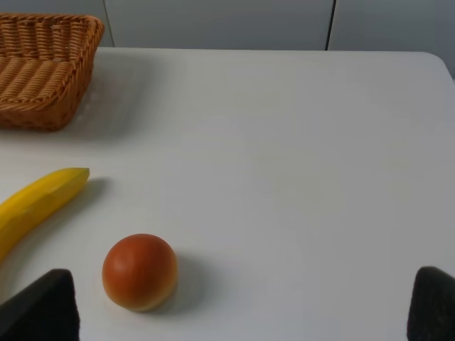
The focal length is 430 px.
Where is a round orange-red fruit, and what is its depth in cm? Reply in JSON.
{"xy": [140, 271], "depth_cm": 34.8}
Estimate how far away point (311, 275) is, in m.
0.405
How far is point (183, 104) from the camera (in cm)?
56.2
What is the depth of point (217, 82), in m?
0.592
